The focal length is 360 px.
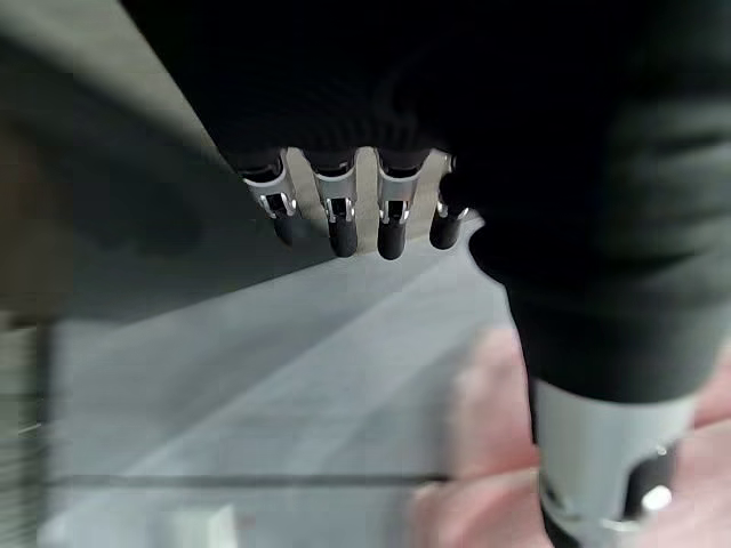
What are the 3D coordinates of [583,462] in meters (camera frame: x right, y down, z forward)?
(0.052, 0.041, 0.088)

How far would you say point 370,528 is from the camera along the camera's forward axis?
32.2 centimetres

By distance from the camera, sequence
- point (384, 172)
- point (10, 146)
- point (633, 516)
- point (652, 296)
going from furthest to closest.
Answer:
point (10, 146) → point (384, 172) → point (633, 516) → point (652, 296)

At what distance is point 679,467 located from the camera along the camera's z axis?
239mm

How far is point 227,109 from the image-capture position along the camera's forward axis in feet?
0.260

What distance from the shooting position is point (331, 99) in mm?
73

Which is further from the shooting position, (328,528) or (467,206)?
(328,528)

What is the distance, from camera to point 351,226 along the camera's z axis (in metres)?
0.162

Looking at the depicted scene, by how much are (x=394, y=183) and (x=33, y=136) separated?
0.661ft

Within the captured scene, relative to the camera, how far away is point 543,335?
77 mm

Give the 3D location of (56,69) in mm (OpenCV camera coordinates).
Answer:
(-130, -93, 145)

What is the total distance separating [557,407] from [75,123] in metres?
0.245

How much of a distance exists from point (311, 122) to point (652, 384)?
0.292 feet

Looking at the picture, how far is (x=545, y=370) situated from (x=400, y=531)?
11.66 inches

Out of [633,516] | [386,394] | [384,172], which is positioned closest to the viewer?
[633,516]

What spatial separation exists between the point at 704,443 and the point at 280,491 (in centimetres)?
35.4

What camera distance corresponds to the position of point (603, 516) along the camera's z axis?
9.4 centimetres

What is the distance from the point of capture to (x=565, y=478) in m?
0.094

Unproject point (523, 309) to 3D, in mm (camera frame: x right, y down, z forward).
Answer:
(33, 3, 78)

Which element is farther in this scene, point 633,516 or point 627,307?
point 633,516

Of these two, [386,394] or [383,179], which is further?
[386,394]

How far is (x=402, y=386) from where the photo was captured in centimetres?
32.7
